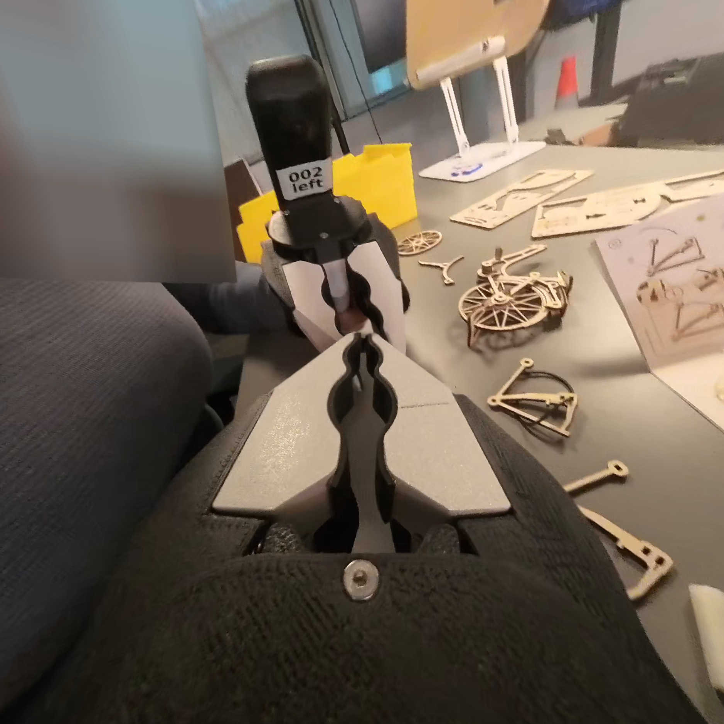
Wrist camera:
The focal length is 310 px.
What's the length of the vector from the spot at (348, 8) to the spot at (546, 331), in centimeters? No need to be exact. 307
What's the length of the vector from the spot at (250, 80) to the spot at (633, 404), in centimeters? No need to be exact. 27
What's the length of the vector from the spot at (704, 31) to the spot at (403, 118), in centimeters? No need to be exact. 249
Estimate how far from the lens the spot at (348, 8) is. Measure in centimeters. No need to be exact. 216
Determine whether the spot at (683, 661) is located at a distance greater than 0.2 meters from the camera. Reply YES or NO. NO.
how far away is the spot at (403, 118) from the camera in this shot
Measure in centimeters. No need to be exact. 252
